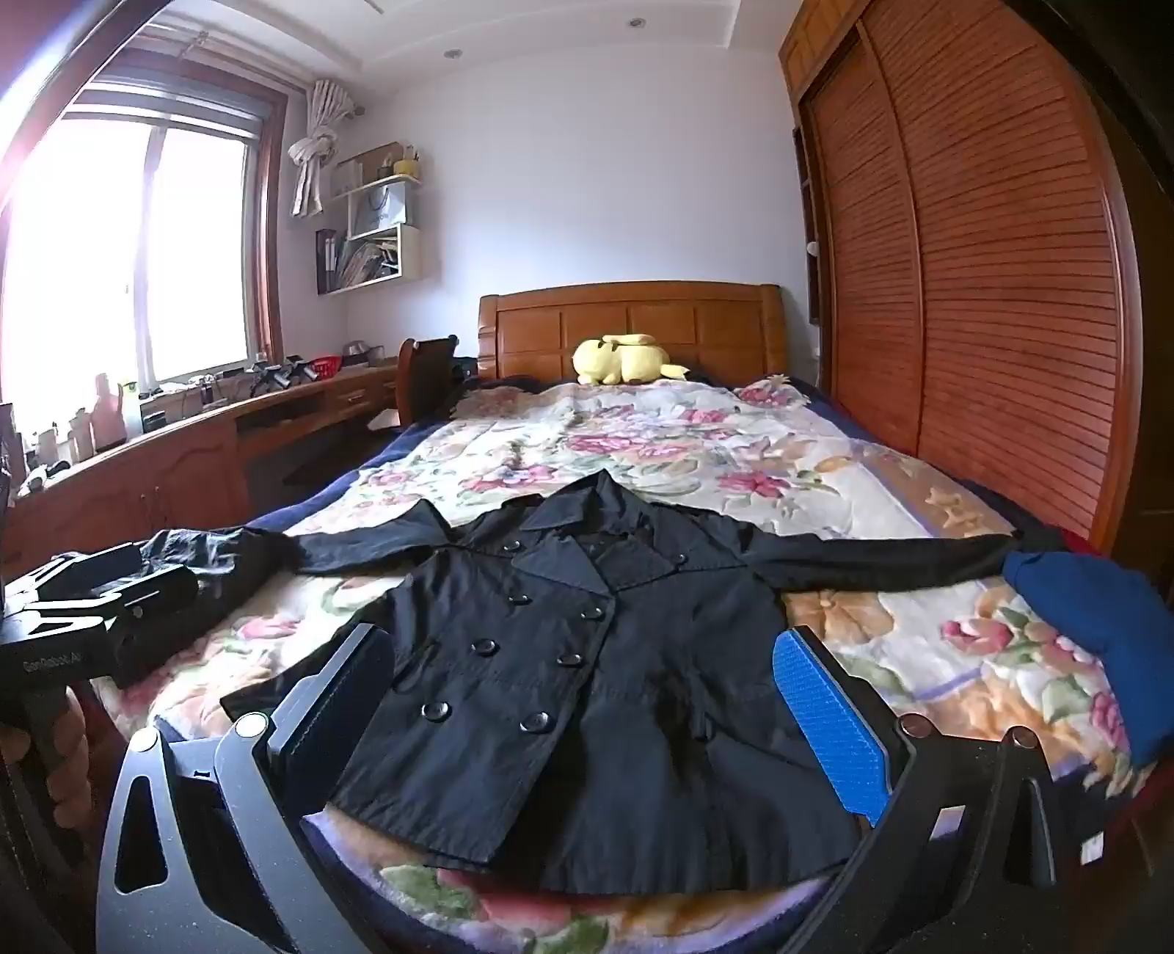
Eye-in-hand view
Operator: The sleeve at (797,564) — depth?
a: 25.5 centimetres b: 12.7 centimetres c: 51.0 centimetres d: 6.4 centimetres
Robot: c
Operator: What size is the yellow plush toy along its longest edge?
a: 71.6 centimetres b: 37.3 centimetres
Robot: b
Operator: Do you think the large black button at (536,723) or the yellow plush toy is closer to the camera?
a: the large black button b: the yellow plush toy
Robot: a
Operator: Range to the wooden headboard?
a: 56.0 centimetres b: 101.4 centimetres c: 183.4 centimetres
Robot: c
